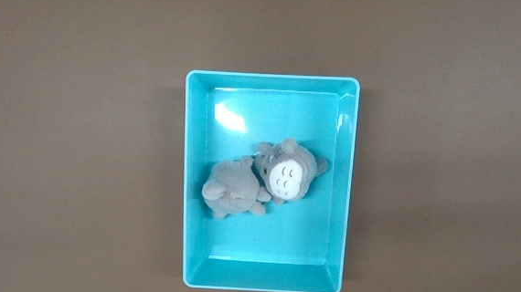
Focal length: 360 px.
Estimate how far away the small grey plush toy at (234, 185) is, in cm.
57.5
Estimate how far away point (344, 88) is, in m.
0.535
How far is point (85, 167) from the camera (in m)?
0.619
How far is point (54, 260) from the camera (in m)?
0.650
